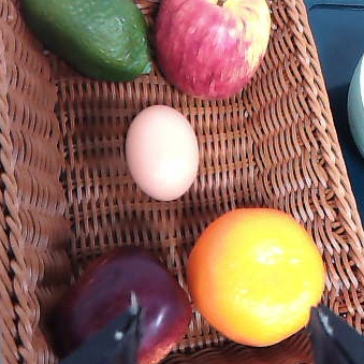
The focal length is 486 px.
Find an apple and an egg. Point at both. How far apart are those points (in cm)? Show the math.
Apple: at (213, 31), depth ~ 27.7 cm
Egg: at (162, 151), depth ~ 28.0 cm
Difference across the image ~ 7.4 cm
Depth difference = 28.0 - 27.7 = 0.3 cm
Straight-line distance = sqrt(difference across the image**2 + depth difference**2) = sqrt(7.4**2 + 0.3**2) = 7.4 cm
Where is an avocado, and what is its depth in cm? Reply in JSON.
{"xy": [86, 18], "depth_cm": 27.5}
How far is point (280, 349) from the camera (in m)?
0.293
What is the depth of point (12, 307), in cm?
22.3
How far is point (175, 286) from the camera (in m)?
0.246
